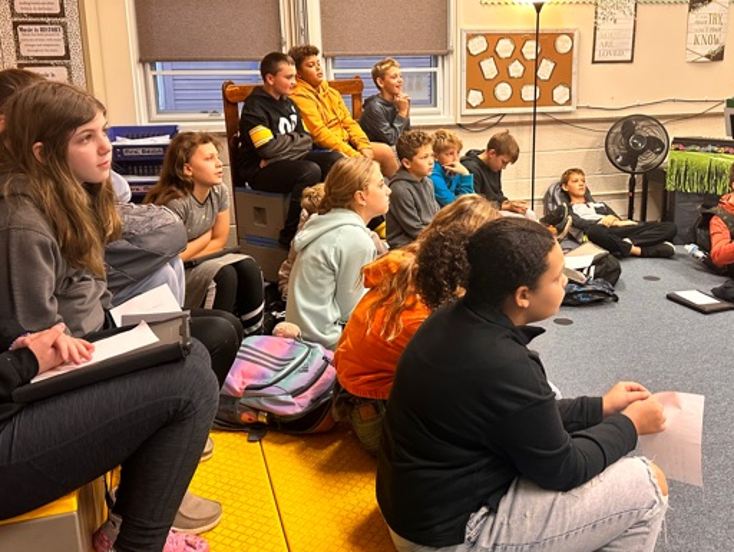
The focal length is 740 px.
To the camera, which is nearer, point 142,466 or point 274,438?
point 142,466

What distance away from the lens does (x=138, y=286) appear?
2.19 metres

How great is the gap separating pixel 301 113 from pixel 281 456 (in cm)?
237

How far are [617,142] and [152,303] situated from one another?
426cm

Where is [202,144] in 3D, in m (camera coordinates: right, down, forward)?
(-0.64, -0.52, 2.92)

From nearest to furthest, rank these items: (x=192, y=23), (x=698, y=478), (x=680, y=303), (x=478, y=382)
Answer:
1. (x=478, y=382)
2. (x=698, y=478)
3. (x=680, y=303)
4. (x=192, y=23)

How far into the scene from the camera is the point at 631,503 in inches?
57.3

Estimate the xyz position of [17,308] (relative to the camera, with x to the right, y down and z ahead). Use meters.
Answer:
(-0.69, 0.06, 1.51)

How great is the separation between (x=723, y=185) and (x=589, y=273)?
1339 millimetres

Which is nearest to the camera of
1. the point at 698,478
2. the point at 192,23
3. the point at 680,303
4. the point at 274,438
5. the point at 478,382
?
the point at 478,382

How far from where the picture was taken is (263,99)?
3834mm

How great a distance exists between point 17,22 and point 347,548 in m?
3.97

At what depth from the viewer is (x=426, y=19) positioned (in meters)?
5.27

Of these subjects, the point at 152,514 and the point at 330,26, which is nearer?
the point at 152,514

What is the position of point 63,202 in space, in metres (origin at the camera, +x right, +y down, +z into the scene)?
(-0.64, -0.16, 1.60)

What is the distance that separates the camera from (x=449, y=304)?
153 centimetres

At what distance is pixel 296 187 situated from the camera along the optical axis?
370cm

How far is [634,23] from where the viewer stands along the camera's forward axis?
18.1 feet

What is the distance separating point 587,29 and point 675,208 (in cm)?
155

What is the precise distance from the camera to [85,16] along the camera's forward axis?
14.8 ft

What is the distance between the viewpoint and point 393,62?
183 inches

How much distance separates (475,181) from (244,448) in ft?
9.93
